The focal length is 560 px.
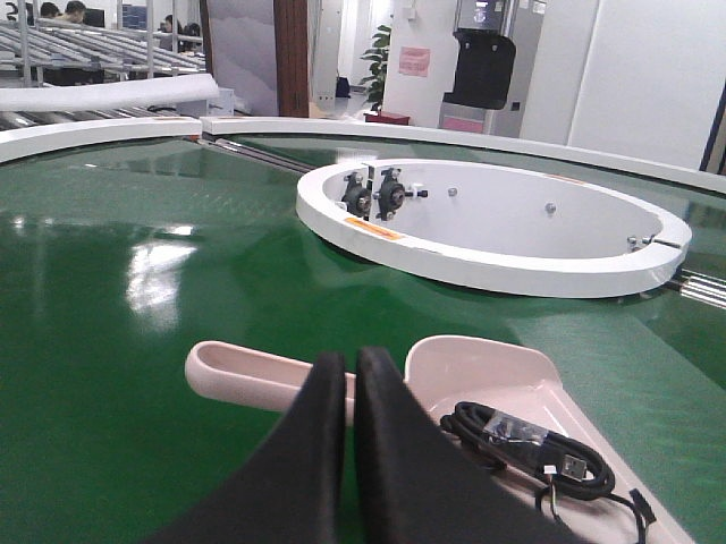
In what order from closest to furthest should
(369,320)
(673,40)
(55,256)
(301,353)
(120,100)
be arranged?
(301,353) → (369,320) → (55,256) → (120,100) → (673,40)

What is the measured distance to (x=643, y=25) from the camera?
3146 millimetres

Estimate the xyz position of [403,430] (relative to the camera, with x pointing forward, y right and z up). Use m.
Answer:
(0.087, 0.009, -0.028)

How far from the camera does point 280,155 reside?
123.6cm

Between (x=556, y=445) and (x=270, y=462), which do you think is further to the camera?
(x=556, y=445)

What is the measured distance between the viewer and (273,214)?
806 millimetres

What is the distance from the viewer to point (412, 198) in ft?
3.667

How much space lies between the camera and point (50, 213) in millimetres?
711

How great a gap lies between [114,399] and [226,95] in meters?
1.643

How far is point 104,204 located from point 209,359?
22.14 inches

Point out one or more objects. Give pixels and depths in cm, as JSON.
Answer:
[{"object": "dustpan", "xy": [499, 374], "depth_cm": 43.4}]

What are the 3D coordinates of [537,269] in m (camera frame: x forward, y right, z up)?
(0.604, 0.205, -0.024)

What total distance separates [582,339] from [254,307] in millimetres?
314

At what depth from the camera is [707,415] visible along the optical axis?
0.438m

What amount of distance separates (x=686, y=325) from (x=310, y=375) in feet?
1.984

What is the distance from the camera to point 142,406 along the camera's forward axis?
1.234ft

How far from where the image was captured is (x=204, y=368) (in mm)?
265

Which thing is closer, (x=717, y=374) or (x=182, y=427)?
(x=182, y=427)
